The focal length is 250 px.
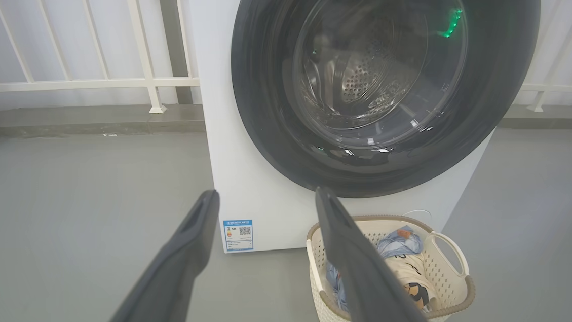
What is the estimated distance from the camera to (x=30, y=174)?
2.807 feet

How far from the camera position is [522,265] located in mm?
639

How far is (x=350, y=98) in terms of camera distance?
486 millimetres

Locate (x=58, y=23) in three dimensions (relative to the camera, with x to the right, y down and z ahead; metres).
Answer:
(-0.964, -0.584, 0.945)

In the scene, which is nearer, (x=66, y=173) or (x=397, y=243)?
(x=397, y=243)

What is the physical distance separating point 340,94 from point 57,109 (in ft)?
4.799

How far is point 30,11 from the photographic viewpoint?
35.42 inches

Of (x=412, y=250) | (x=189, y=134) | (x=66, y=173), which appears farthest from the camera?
(x=189, y=134)

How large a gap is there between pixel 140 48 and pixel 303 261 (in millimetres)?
1071

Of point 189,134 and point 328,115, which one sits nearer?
point 328,115

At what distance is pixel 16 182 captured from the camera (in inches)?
31.86

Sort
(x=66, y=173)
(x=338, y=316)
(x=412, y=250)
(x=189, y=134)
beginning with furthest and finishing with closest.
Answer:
(x=189, y=134) > (x=66, y=173) > (x=412, y=250) > (x=338, y=316)

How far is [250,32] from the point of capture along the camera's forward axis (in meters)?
0.329

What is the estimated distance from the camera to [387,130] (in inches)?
20.06

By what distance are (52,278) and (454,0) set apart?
3.157 ft

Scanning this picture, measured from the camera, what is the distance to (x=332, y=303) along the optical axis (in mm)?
408

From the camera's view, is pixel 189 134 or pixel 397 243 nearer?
pixel 397 243

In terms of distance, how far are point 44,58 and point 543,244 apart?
6.434ft

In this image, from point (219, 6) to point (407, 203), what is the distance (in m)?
0.563

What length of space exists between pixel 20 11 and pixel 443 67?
1.519m

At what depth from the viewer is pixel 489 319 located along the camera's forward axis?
0.521m

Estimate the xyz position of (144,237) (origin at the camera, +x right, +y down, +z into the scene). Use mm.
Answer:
(-379, 206, 655)

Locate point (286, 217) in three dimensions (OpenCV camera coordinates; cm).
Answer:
(0.1, 12.9, 56.6)
